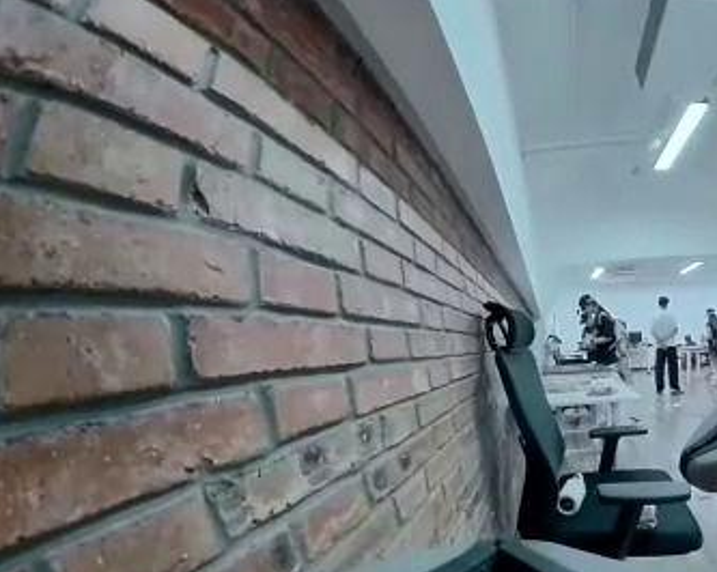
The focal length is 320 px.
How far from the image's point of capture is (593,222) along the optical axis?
11.077 ft

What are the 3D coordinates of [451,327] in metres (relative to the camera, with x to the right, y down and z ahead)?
(0.215, 0.095, 0.754)

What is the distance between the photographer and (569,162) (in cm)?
297.6

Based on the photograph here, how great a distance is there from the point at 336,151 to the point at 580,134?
317.3 centimetres

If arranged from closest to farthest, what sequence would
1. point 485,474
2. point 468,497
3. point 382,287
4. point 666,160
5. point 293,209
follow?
point 293,209 < point 382,287 < point 468,497 < point 485,474 < point 666,160

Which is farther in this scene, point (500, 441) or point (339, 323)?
point (500, 441)

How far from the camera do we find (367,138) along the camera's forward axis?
0.531 metres

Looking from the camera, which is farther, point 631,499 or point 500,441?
point 500,441

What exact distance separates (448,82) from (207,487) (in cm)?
60.2

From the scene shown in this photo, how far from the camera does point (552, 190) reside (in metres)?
3.523

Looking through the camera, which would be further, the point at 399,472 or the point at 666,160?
the point at 666,160

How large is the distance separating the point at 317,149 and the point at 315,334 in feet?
0.725

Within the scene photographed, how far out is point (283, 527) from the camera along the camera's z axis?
0.241m

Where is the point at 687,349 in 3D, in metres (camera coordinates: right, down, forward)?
(4.708, 0.625, 3.078)

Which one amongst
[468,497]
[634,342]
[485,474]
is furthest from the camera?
[634,342]

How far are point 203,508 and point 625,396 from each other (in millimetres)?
1521

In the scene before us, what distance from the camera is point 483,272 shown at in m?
1.228

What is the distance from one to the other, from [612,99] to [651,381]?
3948 millimetres

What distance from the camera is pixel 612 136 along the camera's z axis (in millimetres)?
2426

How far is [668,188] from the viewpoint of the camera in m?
2.785

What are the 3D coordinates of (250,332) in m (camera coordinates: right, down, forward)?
(-0.090, 0.035, 0.284)

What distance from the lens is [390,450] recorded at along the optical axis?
0.416 m

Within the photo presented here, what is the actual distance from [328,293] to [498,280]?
1.360m
